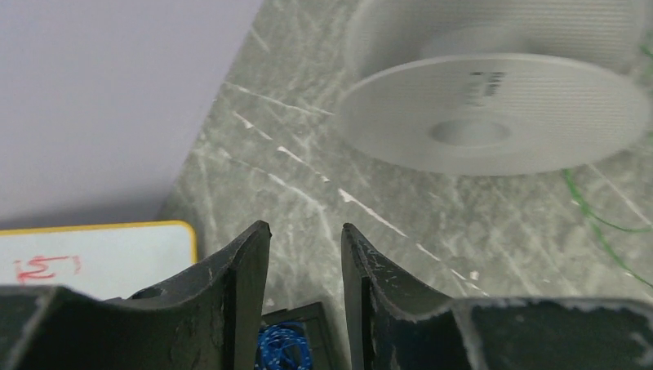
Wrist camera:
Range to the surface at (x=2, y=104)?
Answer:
0.38 metres.
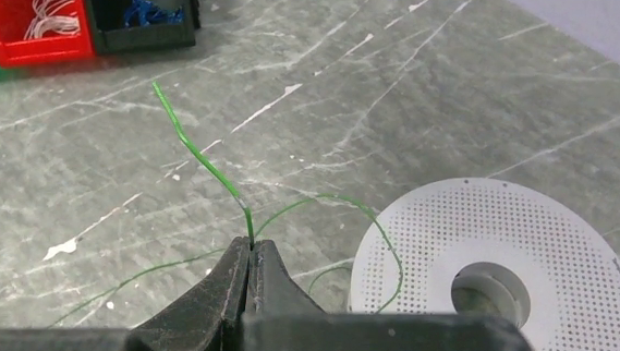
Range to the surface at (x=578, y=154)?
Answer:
0.48 metres.
